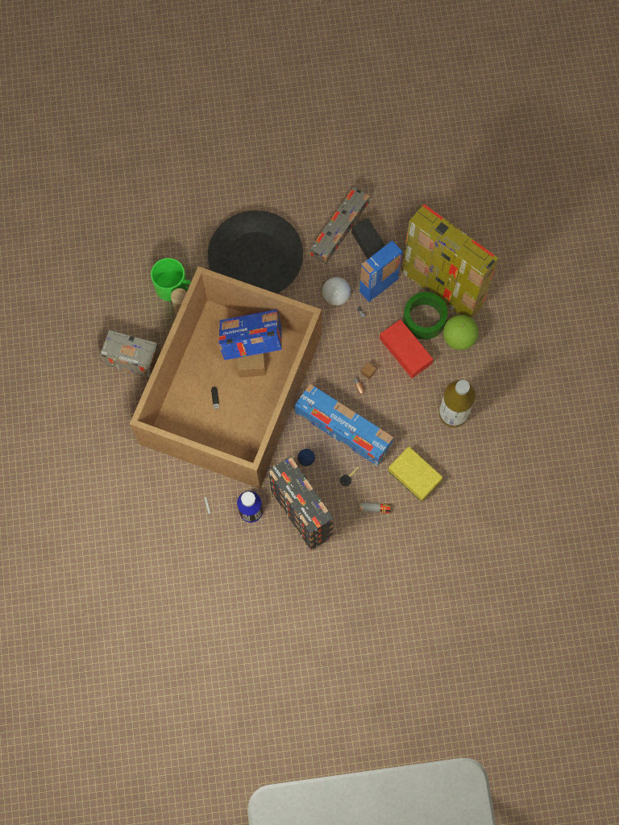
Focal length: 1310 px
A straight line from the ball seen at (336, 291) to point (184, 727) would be 105cm long.
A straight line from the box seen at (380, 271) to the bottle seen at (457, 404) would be 36cm long.
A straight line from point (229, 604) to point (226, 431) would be 40cm long.
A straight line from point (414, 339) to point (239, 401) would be 43cm long.
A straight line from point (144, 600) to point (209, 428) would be 42cm long.
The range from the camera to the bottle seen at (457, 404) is 289cm.
